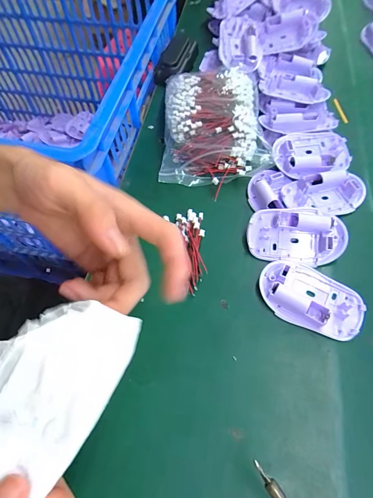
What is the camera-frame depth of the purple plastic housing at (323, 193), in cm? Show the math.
Edges: (281, 193), (366, 193)
Real span across the view ≈ 9.7 cm
Span in the image = 366 − 281 = 85 px
Focal length ≈ 300 px
Distance from the camera = focal length × real span ÷ span in the image = 300 × 9.7 ÷ 85 = 34.2 cm
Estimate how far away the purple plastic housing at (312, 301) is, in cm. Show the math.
Edges: (258, 279), (364, 319)
Real span across the view ≈ 10.7 cm
Span in the image = √((364 − 258)² + (319 − 279)²) = 113 px
Distance from the camera = focal length × real span ÷ span in the image = 300 × 10.7 ÷ 113 = 28.4 cm
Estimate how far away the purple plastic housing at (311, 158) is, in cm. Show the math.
Edges: (274, 161), (347, 147)
Real span across the view ≈ 8.8 cm
Span in the image = √((347 − 274)² + (161 − 147)²) = 74 px
Distance from the camera = focal length × real span ÷ span in the image = 300 × 8.8 ÷ 74 = 35.7 cm
